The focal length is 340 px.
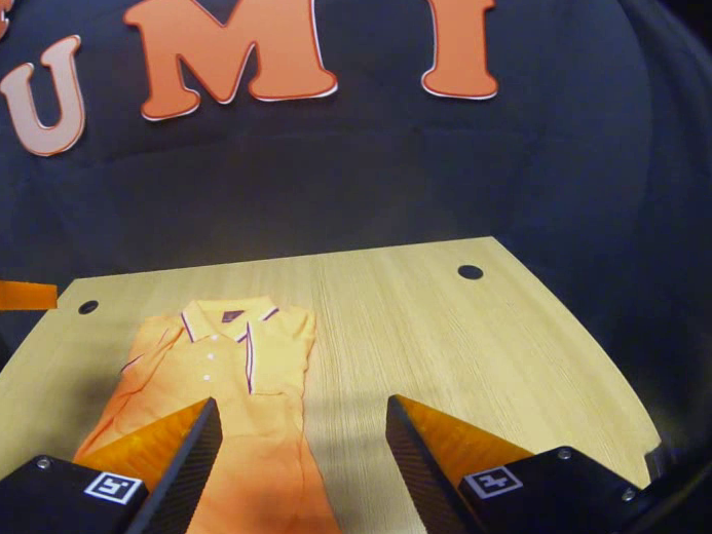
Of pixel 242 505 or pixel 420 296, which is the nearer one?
pixel 242 505

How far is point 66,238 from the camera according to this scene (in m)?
0.575

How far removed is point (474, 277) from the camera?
0.622m

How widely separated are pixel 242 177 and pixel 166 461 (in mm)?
579

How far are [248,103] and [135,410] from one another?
0.567 meters

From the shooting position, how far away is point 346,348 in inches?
18.68

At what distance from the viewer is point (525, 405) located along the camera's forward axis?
1.156 ft

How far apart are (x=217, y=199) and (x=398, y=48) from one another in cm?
46.7

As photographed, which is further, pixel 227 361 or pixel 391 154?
pixel 391 154

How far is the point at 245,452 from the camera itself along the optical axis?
12.05 inches

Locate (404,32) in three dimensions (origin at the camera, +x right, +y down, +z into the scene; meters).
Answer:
(0.105, -0.435, 0.413)

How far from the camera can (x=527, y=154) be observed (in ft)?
1.981

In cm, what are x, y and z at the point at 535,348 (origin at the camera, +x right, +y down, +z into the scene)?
(27.8, 13.6, 43.6)

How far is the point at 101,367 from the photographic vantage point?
40.4 cm

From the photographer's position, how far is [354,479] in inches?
11.30

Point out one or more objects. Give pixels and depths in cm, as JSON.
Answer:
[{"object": "shirt", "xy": [247, 464], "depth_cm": 29.2}, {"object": "table", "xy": [457, 361], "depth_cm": 43.7}]

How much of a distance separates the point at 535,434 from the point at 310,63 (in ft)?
2.206

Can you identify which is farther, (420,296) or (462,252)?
(462,252)
